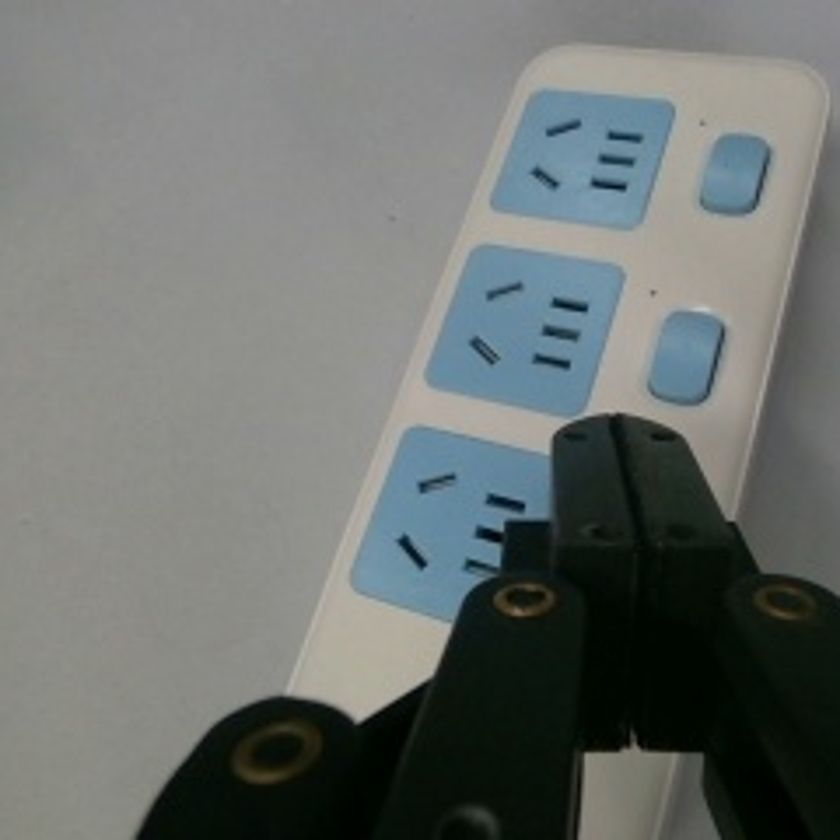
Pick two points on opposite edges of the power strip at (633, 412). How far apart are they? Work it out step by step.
True size ≈ 7.0 cm
Edges: (422, 333), (750, 456)
Apparent size = √((750 - 422)² + (456 - 333)²) = 350 px
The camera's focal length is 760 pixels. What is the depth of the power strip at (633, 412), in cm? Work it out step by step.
Depth = focal length × true size / apparent size = 760 × 7.0 / 350 = 15.2 cm
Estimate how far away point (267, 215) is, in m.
0.22
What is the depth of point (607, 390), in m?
0.14
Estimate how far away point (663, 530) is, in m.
0.07
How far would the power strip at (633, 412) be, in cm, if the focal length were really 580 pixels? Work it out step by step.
Depth = focal length × true size / apparent size = 580 × 7.0 / 350 = 11.6 cm
